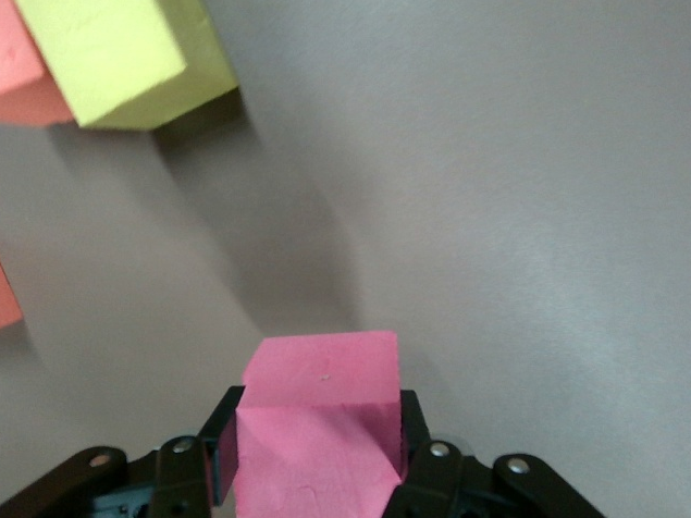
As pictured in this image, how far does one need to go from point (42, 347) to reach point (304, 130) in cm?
24.8

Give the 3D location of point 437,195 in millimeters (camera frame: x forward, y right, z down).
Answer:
(234, 51, -35)

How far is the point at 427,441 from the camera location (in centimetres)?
12.0

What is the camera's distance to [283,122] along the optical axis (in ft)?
0.777

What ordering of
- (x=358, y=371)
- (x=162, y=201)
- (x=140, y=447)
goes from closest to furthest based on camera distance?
(x=358, y=371)
(x=162, y=201)
(x=140, y=447)

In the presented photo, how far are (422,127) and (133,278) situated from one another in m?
0.206

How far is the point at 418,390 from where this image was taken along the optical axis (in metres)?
0.267

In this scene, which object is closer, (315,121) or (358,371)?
(358,371)

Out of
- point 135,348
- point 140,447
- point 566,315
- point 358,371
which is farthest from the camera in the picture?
point 140,447

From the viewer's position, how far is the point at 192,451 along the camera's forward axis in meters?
0.114

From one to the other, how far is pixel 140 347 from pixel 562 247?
27.6cm

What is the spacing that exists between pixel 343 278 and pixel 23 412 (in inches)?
10.94

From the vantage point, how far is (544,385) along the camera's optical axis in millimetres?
253

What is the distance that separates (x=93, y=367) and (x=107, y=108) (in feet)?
0.652

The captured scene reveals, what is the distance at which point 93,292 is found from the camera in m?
0.285

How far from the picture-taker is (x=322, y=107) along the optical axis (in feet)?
0.760

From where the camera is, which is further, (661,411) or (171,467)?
(661,411)

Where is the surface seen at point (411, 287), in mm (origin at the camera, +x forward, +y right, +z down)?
(250, 39, 17)

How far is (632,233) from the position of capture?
0.732 ft

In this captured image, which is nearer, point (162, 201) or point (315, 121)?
point (315, 121)

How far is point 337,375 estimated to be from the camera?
0.151 metres

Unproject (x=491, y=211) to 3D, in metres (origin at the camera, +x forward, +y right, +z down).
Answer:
(0.232, 0.080, -0.026)

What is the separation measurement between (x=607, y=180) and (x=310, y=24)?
17.6 centimetres
